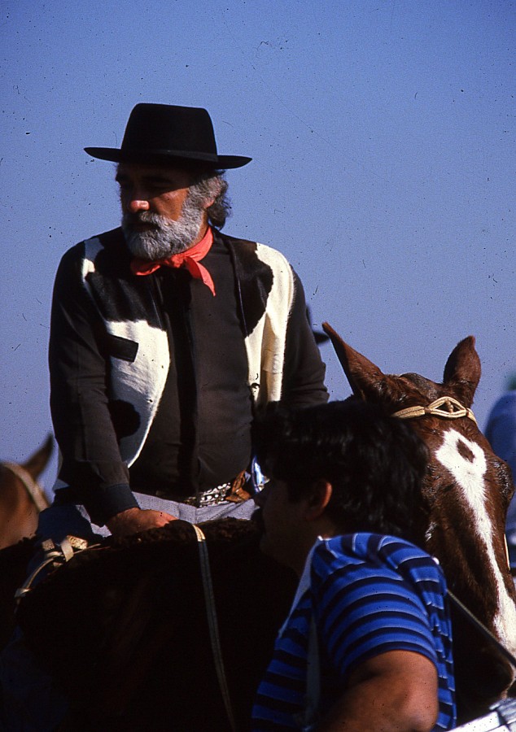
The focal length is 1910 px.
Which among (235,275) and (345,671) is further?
(235,275)

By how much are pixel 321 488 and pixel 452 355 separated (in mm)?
3761

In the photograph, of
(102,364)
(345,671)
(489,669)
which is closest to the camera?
(345,671)

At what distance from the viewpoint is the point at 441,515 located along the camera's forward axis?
6191 mm

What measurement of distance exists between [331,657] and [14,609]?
343 centimetres

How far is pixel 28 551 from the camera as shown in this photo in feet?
23.2

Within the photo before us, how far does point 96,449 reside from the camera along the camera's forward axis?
6.73 meters

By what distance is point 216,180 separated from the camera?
8000 mm

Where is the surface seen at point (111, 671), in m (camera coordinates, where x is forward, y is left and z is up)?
(5.51, 0.42, -0.88)

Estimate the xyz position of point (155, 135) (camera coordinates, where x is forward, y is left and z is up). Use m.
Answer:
(7.51, 0.40, 0.90)

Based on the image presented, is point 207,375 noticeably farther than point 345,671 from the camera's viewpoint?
Yes

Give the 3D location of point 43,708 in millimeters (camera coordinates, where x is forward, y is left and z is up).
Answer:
(5918, 663, -1060)

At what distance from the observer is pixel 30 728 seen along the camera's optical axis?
5.95 m

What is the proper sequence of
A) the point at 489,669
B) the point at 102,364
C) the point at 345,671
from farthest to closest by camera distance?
the point at 102,364 → the point at 489,669 → the point at 345,671

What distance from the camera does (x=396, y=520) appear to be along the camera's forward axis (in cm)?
436

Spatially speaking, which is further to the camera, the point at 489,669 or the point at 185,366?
the point at 185,366

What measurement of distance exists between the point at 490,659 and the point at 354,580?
183cm

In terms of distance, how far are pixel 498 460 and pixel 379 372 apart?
3.24 feet

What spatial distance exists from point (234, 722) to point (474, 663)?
0.71 metres

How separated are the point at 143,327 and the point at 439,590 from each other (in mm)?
3401

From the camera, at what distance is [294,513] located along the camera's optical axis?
4379 mm

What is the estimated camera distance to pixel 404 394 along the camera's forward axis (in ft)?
23.5

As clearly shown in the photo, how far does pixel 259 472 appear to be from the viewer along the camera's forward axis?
20.9 ft
